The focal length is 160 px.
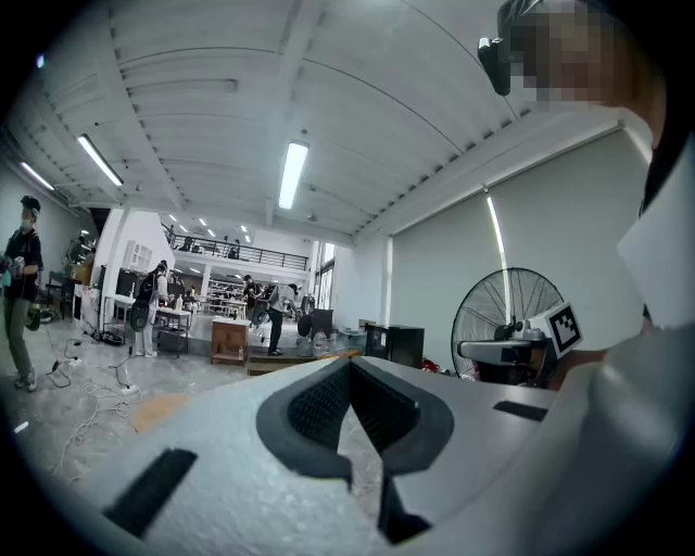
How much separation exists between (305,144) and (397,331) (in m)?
1.853

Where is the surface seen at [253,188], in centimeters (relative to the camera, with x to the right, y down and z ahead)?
(-150.2, -140.5, 226.5)

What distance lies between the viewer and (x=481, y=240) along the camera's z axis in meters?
1.520

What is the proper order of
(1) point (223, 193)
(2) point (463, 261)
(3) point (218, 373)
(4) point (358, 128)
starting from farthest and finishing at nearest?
1. (1) point (223, 193)
2. (3) point (218, 373)
3. (2) point (463, 261)
4. (4) point (358, 128)

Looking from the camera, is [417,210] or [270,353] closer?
[417,210]

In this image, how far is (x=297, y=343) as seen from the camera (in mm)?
3003

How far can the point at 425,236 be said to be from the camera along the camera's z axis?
2.305 metres

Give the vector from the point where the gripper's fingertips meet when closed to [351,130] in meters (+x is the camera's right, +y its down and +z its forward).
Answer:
(0.044, -1.539, 1.251)

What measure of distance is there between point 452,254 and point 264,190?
294.6 centimetres

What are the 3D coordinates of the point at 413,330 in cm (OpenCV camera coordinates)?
(59.0, 49.4, 134.1)

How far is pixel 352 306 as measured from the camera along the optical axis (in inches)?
142.56

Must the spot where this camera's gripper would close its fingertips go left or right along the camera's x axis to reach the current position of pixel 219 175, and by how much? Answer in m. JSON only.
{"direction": "left", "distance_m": 1.919}

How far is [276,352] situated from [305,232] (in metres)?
2.512

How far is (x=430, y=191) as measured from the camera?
1878 mm

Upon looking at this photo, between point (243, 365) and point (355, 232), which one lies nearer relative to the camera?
point (243, 365)

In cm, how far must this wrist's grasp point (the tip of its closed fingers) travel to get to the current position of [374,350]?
149.6

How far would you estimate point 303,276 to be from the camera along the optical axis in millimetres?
7434

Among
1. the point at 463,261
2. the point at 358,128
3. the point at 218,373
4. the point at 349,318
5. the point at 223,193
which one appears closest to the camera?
the point at 358,128

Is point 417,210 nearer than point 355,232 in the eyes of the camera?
Yes

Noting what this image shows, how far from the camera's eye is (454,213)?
1.866 meters

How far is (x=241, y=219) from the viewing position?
112.90 inches

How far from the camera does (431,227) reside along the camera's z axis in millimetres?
2200

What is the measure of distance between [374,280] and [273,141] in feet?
8.580

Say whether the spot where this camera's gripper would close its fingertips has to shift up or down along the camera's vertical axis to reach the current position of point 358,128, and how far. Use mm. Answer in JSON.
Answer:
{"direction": "up", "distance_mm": 1543}

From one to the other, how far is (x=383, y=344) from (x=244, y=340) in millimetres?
2408

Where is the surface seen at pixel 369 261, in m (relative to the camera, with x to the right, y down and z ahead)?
(0.469, -0.274, 3.230)

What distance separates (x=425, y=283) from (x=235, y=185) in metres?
3.319
